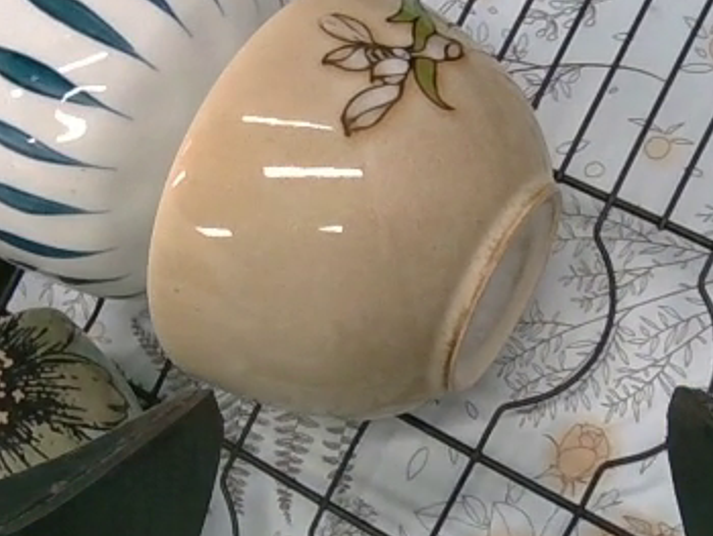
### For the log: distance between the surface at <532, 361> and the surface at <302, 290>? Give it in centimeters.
Roughly 12.1 cm.

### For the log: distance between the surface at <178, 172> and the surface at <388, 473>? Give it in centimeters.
Roughly 14.5 cm.

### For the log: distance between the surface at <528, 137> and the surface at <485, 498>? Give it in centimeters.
Roughly 13.2 cm.

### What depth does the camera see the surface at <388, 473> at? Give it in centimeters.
Roughly 27.3 cm.

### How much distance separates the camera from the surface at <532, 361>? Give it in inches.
Roughly 10.4 in.

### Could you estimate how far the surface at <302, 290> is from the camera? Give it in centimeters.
Roughly 17.0 cm.

